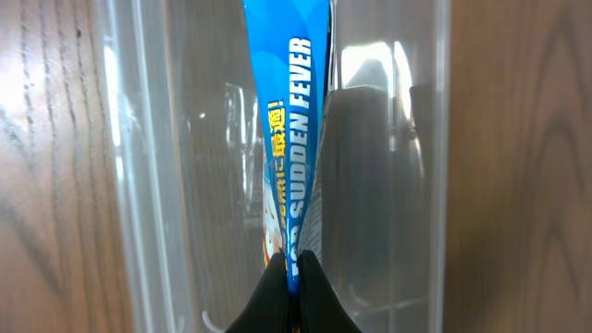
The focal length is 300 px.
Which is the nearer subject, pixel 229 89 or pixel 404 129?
pixel 229 89

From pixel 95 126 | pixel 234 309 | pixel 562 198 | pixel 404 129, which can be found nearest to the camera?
pixel 95 126

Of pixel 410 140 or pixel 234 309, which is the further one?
pixel 410 140

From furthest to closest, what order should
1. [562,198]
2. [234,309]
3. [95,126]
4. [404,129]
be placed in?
1. [562,198]
2. [404,129]
3. [234,309]
4. [95,126]

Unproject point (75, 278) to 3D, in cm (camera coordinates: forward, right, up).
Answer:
(18.8, -13.8, -7.2)

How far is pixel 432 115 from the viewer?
243mm

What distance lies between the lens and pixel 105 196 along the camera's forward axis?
0.613 ft

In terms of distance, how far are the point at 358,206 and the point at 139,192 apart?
157 millimetres

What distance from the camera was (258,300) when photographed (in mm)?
64

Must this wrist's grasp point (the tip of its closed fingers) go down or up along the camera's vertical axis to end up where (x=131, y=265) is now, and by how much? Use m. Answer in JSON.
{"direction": "down", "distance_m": 0.031}

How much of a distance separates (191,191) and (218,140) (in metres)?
0.039

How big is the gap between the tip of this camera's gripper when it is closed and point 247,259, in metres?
0.130

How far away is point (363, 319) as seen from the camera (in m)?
0.249

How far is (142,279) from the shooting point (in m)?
0.199

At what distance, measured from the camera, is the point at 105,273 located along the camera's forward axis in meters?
0.192

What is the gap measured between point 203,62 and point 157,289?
15.4cm

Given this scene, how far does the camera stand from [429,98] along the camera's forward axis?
241 millimetres

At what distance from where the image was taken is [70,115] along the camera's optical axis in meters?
0.177

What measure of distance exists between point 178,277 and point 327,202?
11.8 cm

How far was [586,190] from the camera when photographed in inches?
11.81

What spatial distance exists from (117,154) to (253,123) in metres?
0.087

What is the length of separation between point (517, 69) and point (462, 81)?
0.060 meters

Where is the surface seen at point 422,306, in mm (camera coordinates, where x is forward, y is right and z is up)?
(264, 114, -125)

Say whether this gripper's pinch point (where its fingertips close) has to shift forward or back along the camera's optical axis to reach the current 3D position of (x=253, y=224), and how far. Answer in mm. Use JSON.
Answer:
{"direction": "forward", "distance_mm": 120}

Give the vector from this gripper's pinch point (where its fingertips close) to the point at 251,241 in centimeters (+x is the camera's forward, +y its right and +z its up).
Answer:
(12.1, -3.0, -2.0)

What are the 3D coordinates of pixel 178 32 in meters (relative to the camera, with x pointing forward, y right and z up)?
(0.187, -0.072, 0.083)
